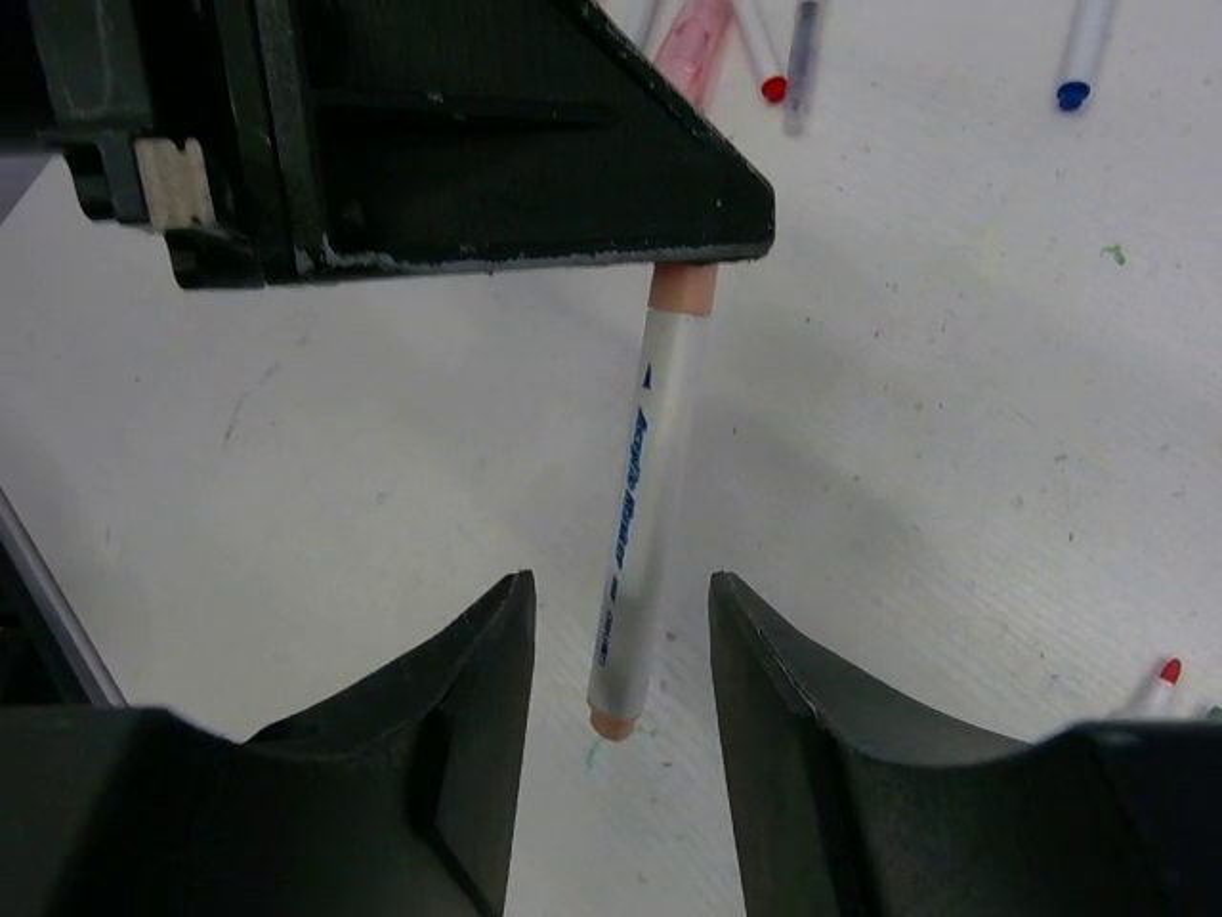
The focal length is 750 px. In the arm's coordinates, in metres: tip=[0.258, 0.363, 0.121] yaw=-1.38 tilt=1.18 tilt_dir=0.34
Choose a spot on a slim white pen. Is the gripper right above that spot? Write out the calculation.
Slim white pen: pixel (1075, 96)
Going straight down, the gripper lands at: (619, 560)
Error right in the image ≈ 0.123 m
Error up in the image ≈ 0.163 m
Image right, in the arm's axes = (cos(yaw), sin(yaw)) = (cos(-1.38), sin(-1.38)) = (0.190, -0.982)
Image up, in the arm's axes = (-sin(yaw), cos(yaw)) = (0.982, 0.190)
Move = error right · image right + error up · image up = 0.123 · (0.190, -0.982) + 0.163 · (0.982, 0.190) = (0.183, -0.090) m
Goal = tip + move = (0.258, 0.363) + (0.183, -0.090) = (0.441, 0.273) m
Distance to move = √(0.183² + (-0.090)²) = 0.204 m
Lined up (within 0.02 m)? 0.204 ≥ 0.02, so no
